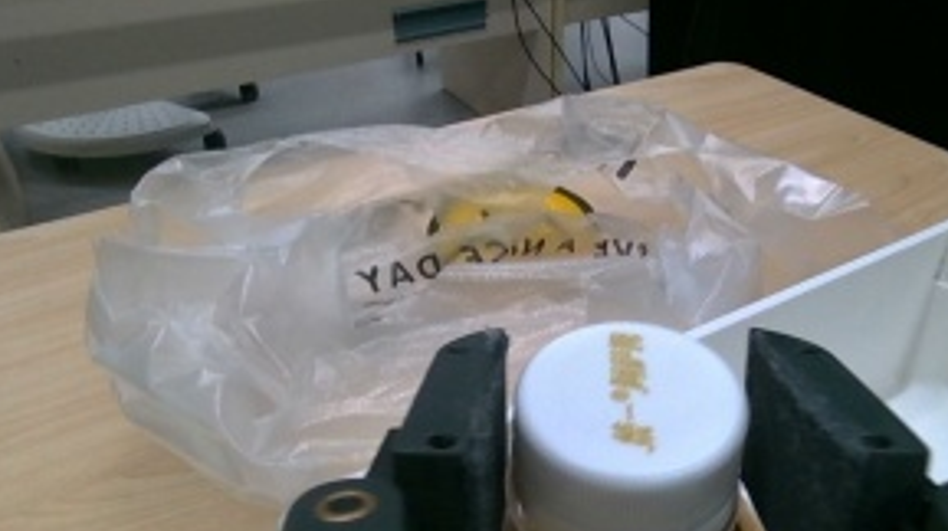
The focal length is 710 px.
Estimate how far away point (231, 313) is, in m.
0.25
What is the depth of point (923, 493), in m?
0.07
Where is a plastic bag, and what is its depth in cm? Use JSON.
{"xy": [582, 195], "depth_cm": 38.6}
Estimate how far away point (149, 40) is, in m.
1.23
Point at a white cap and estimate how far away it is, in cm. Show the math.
Location: (631, 421)
Endpoints: (516, 432), (741, 457)
Span in the image = √((741 - 516)² + (457 - 432)²) = 226 px
True span ≈ 2.5 cm
Depth = focal length · true span / span in the image = 710 · 2.5 / 226 = 7.9 cm
